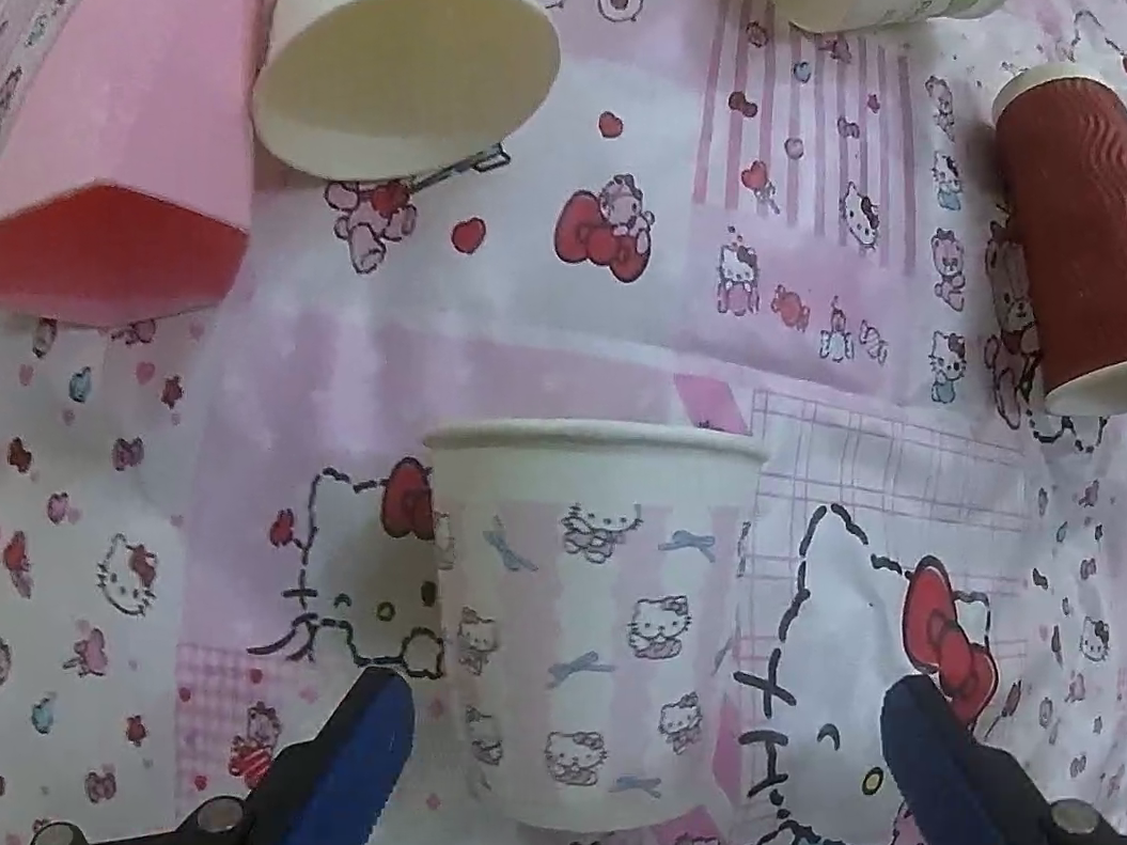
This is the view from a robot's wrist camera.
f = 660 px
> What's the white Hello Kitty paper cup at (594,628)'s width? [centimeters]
5.2 centimeters.
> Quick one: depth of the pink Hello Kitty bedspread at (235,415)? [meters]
0.136 meters.
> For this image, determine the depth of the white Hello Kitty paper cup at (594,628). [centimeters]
10.2 centimeters.
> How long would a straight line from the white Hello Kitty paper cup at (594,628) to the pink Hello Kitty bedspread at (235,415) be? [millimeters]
106 millimeters.
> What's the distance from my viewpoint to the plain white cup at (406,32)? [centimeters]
10.2 centimeters.
